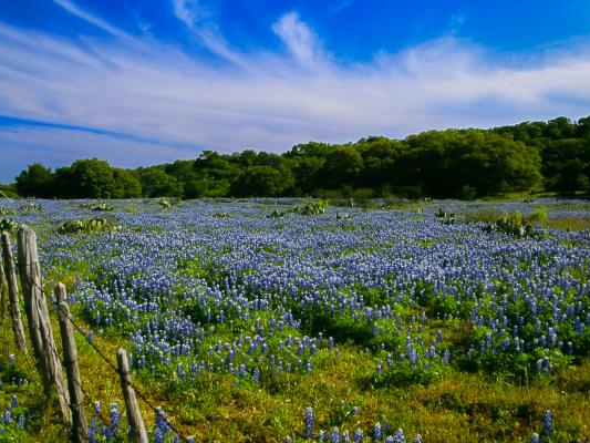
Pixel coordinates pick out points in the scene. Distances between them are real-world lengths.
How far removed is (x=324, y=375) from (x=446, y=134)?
59330 millimetres

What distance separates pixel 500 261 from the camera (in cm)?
1003

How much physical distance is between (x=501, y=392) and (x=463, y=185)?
50.6 metres

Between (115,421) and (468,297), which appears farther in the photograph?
(468,297)

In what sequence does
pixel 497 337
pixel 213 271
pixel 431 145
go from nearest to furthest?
pixel 497 337, pixel 213 271, pixel 431 145

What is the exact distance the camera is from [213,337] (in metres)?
6.66

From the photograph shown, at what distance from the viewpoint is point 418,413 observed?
462 centimetres

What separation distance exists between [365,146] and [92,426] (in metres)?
62.5

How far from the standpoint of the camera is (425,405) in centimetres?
487

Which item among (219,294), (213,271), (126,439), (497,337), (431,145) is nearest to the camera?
(126,439)

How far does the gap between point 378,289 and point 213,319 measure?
301 centimetres

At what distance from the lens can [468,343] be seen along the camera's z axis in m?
6.34

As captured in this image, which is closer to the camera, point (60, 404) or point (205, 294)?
point (60, 404)

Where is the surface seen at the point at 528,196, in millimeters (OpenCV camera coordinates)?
(23791, -2535, 46696)

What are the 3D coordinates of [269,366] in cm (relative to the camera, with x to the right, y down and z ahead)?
(-32, 180, 571)

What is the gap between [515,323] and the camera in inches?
268

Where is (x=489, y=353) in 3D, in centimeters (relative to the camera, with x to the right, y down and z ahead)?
(244, 165, 573)

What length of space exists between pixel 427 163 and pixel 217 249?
47.1 meters

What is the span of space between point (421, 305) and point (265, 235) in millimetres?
7760

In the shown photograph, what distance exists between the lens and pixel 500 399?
4.75m

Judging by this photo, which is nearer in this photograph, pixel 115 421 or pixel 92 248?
pixel 115 421

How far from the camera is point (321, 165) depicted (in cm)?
7180

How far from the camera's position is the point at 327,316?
7334 millimetres
